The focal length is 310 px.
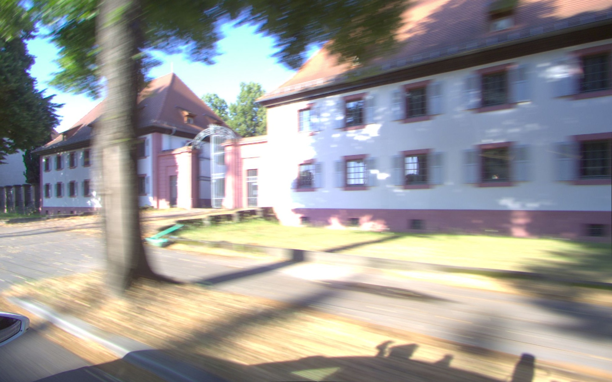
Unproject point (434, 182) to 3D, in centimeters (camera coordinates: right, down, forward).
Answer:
(566, -63, 1384)

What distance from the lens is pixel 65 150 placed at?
112ft

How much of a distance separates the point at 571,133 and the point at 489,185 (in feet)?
10.2

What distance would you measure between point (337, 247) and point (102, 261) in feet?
18.3

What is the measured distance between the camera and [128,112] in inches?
162

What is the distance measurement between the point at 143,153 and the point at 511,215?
43.0 ft

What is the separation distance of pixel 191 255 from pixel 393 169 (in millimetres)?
10354

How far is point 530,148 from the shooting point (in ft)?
39.5

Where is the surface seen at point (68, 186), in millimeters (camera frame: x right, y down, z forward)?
(-25586, -1131, 33692)

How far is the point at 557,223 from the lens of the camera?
11577 mm

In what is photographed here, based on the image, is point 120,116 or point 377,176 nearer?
point 120,116

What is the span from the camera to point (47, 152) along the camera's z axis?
36.3m

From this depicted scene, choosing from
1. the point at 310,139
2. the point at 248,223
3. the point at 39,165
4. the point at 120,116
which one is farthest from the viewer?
the point at 39,165

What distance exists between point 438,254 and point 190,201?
19.4 m

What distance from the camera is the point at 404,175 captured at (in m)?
14.6

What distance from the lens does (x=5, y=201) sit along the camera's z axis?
1784 inches

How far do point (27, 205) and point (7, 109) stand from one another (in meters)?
28.7

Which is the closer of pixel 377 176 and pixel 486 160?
pixel 486 160

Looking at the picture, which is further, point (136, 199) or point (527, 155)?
point (527, 155)

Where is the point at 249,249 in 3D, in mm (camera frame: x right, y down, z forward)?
(-1425, 1261, 7796)

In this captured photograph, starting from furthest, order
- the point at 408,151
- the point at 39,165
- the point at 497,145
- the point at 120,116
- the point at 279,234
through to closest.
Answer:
the point at 39,165, the point at 408,151, the point at 497,145, the point at 279,234, the point at 120,116

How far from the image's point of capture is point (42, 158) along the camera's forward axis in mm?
38915

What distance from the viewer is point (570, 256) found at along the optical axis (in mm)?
7354
